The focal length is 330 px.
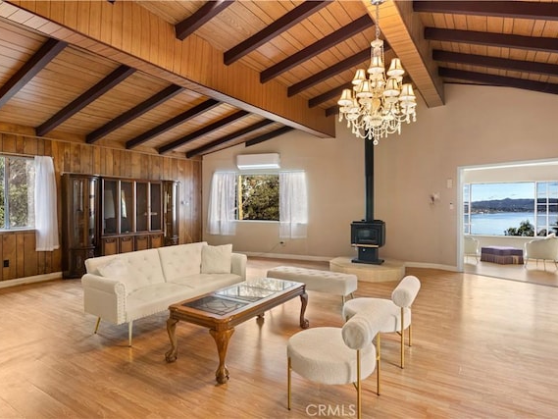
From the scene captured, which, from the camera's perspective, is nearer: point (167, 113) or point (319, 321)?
point (319, 321)

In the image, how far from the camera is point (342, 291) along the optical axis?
400cm

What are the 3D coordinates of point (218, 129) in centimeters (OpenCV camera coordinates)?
(-131, -173, 707)

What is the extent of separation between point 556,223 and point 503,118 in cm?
374

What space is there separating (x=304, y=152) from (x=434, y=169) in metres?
2.92

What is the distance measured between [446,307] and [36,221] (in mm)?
6660

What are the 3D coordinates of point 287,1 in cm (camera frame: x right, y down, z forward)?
(9, -218, 345)

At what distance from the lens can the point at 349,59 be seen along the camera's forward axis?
16.3 ft

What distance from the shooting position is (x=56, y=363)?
2806 mm

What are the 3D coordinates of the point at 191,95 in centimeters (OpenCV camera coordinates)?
(-148, -193, 558)

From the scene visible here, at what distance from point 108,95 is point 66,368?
13.4ft

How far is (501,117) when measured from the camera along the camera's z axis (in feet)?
19.2

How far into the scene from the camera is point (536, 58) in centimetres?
440

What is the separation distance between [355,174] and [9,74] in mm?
6168

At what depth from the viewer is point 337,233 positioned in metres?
7.67

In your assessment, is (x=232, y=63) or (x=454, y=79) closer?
(x=232, y=63)

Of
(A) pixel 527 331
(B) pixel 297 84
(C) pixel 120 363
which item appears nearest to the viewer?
(C) pixel 120 363

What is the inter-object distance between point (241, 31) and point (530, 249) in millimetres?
7023

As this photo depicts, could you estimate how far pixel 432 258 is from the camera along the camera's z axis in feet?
22.0

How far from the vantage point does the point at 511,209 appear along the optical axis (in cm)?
835

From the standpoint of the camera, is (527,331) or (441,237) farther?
(441,237)

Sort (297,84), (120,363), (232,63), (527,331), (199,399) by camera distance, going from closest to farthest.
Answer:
1. (199,399)
2. (120,363)
3. (527,331)
4. (232,63)
5. (297,84)

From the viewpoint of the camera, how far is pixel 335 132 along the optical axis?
299 inches
